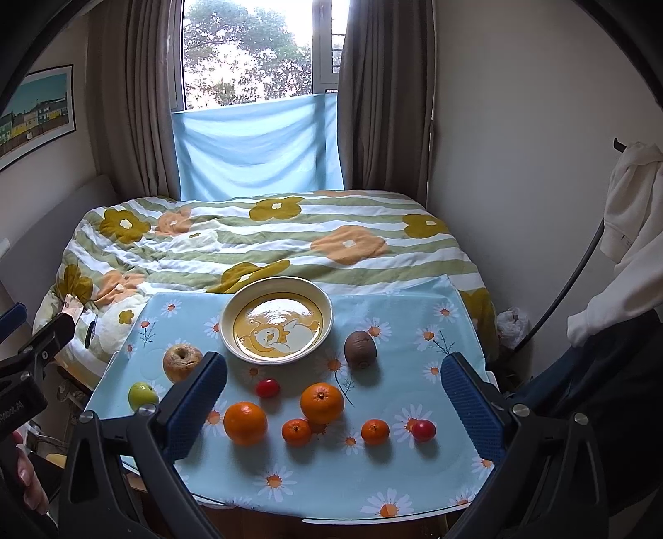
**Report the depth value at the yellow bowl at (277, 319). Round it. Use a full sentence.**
From where the picture was taken, the yellow bowl at (277, 319) is about 45 cm away.

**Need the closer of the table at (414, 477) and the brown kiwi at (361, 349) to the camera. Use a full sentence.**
Between the brown kiwi at (361, 349) and the table at (414, 477), the nearer to the camera turns out to be the table.

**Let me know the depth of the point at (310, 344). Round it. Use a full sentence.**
The point at (310, 344) lies at roughly 41 cm from the camera.

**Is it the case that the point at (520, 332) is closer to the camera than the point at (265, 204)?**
yes

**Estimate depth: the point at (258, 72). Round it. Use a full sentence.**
The point at (258, 72) is at a depth of 113 cm.

